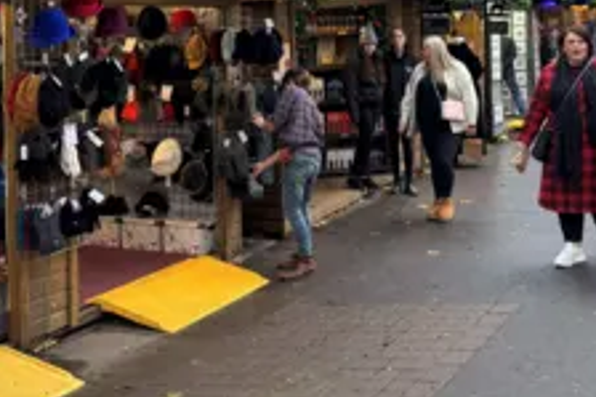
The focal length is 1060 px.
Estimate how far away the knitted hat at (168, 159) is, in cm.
839.1
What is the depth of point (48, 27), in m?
6.59
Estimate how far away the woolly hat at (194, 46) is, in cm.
843.8
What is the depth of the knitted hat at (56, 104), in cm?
639.1
